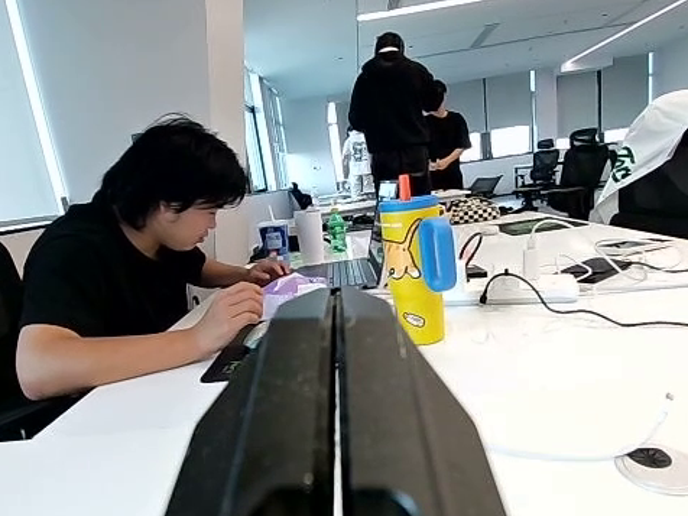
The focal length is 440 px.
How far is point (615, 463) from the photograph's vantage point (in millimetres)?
344

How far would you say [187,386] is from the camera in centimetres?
58.5

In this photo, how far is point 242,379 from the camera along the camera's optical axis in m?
0.068

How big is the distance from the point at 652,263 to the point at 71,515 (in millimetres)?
982

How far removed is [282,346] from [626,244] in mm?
1168

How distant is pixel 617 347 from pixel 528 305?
0.198 m

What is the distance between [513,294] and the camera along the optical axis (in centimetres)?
75.6

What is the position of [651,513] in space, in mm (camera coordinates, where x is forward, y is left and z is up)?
(291, -203, -170)

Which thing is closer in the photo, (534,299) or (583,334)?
(583,334)

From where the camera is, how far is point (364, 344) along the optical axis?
0.072 meters

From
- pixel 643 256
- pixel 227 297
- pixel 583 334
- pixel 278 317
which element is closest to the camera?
pixel 278 317

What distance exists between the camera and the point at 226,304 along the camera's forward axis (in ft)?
2.298

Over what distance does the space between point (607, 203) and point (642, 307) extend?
1.358 meters

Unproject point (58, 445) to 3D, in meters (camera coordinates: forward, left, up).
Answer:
(0.473, 0.319, -0.210)

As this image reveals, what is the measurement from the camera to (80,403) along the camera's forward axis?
1.884 ft

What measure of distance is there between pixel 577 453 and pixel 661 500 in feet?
0.215

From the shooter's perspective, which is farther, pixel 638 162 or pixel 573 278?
pixel 638 162

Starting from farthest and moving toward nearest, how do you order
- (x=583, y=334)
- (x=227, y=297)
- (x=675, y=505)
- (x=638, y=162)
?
1. (x=638, y=162)
2. (x=227, y=297)
3. (x=583, y=334)
4. (x=675, y=505)

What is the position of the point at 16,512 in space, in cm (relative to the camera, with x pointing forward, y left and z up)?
(36.7, 28.7, -22.3)

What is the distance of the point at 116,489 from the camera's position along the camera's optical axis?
383 mm

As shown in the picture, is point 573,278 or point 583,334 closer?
point 583,334

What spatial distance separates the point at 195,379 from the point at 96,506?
245 mm

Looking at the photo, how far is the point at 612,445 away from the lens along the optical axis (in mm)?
362
